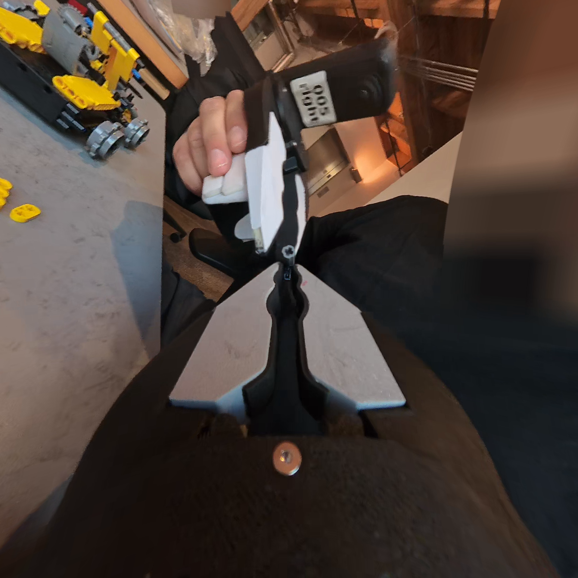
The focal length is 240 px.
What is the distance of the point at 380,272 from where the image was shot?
0.883 feet

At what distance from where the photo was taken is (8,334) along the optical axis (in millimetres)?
108

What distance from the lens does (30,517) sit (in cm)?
8.4

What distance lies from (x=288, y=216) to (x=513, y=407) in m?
0.220

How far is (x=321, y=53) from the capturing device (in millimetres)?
4786

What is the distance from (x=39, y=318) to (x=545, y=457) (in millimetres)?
320

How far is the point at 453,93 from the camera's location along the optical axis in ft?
11.091

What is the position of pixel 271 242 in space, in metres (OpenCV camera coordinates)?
(-0.010, -0.027, 0.141)

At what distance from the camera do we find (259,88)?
6.08 inches

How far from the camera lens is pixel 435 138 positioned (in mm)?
3976

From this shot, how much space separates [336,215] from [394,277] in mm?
167

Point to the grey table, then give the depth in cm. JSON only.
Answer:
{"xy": [62, 281], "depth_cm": 14.0}

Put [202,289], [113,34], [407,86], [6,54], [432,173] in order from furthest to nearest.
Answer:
1. [407,86]
2. [432,173]
3. [202,289]
4. [113,34]
5. [6,54]

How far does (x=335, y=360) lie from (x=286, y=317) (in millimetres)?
177

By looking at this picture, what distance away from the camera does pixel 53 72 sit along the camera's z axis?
201 mm

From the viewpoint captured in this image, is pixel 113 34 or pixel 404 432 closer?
pixel 404 432

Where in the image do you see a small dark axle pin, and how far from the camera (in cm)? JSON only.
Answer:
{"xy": [288, 251], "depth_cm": 13.7}

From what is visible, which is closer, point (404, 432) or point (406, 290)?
point (404, 432)

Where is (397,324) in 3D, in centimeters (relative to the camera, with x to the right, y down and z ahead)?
(10.5, 3.4, 23.4)
